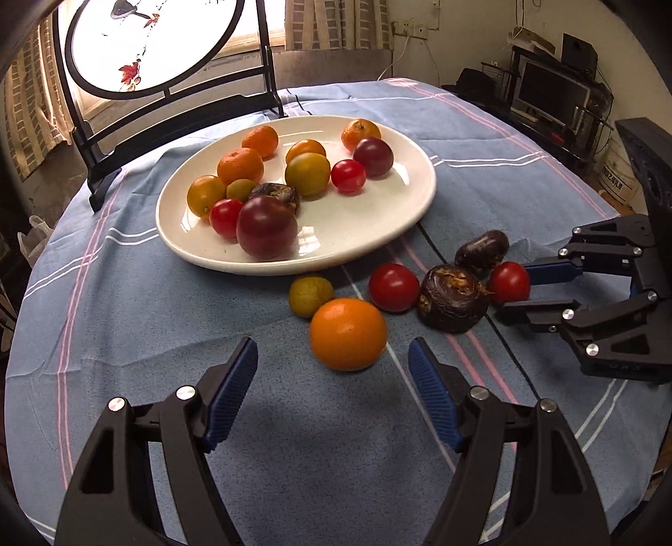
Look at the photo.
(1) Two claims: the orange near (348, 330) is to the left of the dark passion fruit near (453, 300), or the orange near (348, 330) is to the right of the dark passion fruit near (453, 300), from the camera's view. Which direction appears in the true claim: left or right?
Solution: Left
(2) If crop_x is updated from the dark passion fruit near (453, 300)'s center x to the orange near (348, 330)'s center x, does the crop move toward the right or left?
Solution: Left
